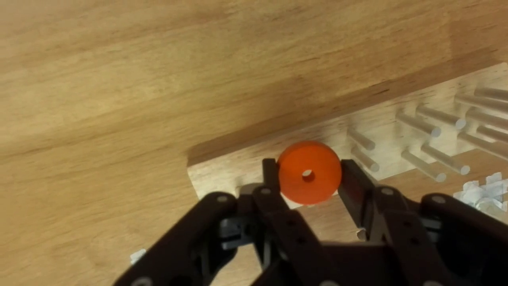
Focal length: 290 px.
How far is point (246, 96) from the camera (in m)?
0.183
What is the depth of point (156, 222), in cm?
20.5
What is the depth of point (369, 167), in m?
0.175
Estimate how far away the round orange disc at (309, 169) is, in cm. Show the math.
True size: about 3.5 cm
Edge pixels: (308, 140), (312, 204)
Apparent size = sqrt((312 - 308)^2 + (204 - 140)^2) = 64 px
Distance = focal length * true size / apparent size = 290 * 3.5 / 64 = 15.9 cm
